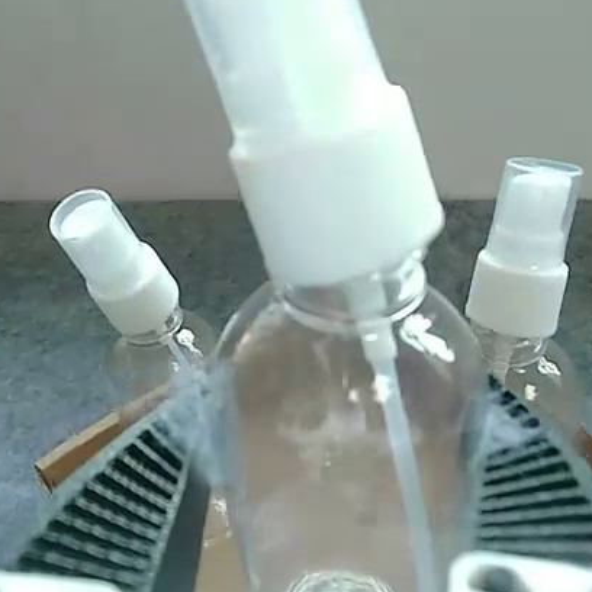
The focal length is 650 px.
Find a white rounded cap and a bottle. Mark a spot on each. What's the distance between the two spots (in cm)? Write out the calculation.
White rounded cap: at (131, 283), depth ~ 18.4 cm
Bottle: at (520, 272), depth ~ 16.6 cm
Gap in the image plane ~ 10.2 cm
Depth gap = 18.4 - 16.6 = 1.8 cm
Distance = sqrt(gap in the image plane**2 + depth gap**2) = sqrt(10.2**2 + 1.8**2) = 10.4 cm
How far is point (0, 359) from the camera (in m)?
0.359
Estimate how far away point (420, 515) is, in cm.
10.4
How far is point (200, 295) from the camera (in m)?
0.378
